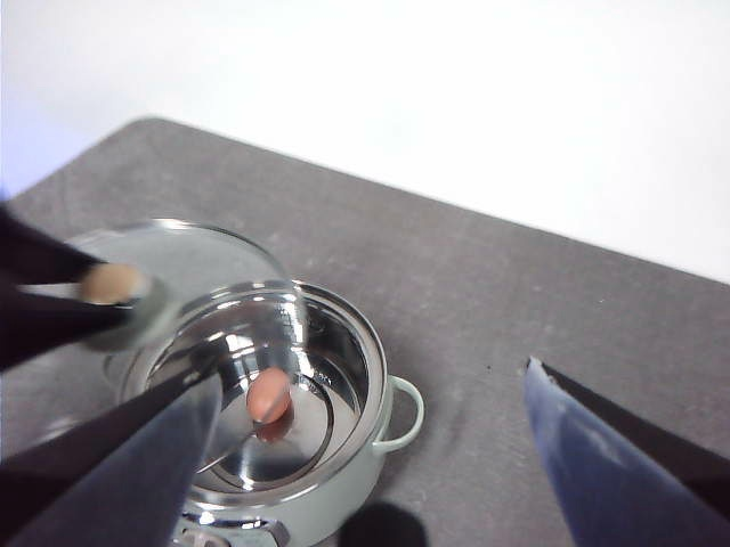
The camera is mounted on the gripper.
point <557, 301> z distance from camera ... 72.0 cm
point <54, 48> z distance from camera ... 100.3 cm
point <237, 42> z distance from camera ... 83.6 cm
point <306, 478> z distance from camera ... 40.4 cm
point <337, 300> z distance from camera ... 52.1 cm
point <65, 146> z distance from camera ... 118.0 cm
